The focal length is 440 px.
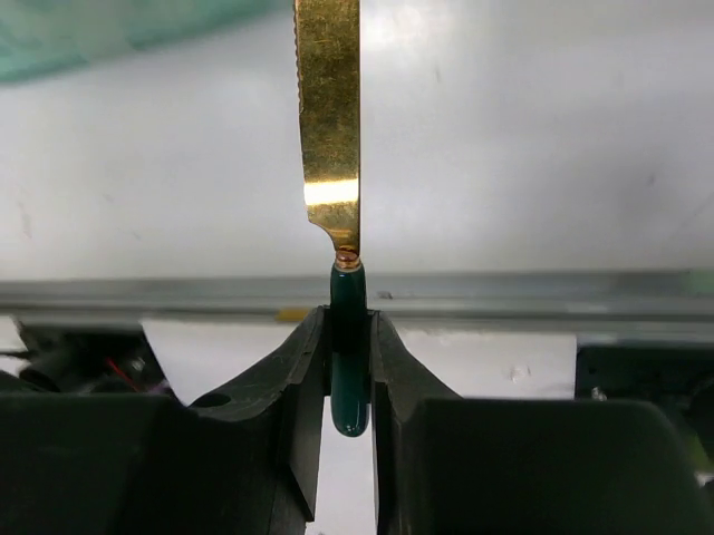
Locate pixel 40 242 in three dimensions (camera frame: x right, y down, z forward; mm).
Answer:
(-334, -22, 443)

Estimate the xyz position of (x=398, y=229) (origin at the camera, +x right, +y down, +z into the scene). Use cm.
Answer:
(2.3, -2.6, 32.1)

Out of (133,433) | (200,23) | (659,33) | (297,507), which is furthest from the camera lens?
(200,23)

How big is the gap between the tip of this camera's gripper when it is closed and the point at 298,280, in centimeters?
22.6

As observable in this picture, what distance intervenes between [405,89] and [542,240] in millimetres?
134

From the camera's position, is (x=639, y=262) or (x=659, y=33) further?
(x=639, y=262)

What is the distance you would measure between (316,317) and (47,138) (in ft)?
1.245

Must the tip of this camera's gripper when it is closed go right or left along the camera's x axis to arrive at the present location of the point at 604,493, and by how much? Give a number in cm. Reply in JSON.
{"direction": "right", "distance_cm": 2.2}

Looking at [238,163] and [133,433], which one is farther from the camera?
[238,163]

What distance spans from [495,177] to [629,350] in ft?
0.512

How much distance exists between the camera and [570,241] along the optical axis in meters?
0.288

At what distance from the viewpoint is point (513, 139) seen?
27.0 centimetres

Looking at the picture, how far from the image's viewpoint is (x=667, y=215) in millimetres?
264

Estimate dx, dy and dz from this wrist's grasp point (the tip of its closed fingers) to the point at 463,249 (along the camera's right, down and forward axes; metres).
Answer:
(0.075, -0.030, 0.164)

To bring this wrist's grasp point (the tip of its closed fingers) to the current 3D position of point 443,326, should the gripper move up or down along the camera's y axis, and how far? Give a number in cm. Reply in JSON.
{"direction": "down", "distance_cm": 2.9}

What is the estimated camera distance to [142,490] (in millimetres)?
33

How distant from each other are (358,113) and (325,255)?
0.795 ft

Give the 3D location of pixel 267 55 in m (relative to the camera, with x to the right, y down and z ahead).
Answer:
(-0.066, -0.139, 0.289)

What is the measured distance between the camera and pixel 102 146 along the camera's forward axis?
1.196 feet

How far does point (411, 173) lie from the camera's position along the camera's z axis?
29.9 cm

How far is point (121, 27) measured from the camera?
29.8cm

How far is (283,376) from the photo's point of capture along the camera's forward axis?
89 millimetres

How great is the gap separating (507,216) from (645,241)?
0.086 meters

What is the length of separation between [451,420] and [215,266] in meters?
0.384

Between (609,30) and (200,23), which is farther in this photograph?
(200,23)

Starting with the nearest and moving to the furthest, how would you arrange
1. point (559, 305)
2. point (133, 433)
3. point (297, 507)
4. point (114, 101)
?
1. point (133, 433)
2. point (297, 507)
3. point (559, 305)
4. point (114, 101)

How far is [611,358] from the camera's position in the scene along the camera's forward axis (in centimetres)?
31.2
